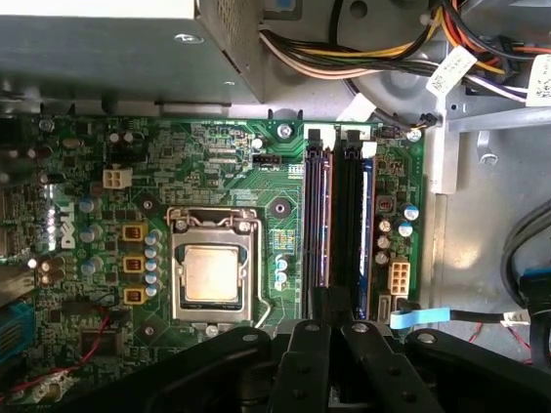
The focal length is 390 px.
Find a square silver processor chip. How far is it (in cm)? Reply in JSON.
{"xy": [211, 266], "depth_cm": 21.6}
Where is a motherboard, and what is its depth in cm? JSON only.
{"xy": [161, 234], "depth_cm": 21.9}
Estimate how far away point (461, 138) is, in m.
0.232
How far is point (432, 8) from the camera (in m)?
0.186
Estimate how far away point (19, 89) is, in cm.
18.0
